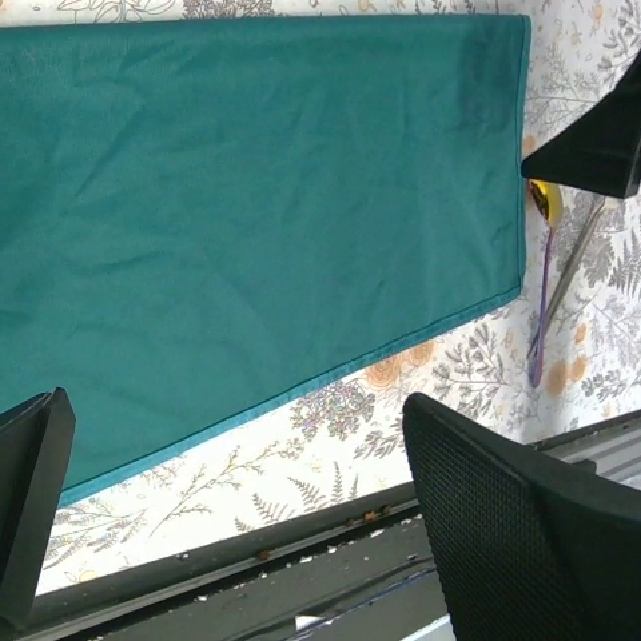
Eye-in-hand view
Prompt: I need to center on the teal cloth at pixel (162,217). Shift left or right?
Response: left

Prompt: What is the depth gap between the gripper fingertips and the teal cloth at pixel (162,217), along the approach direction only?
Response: 0.165 m

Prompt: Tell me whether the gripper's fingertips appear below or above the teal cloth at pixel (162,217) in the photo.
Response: below

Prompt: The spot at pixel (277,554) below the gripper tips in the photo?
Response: yes

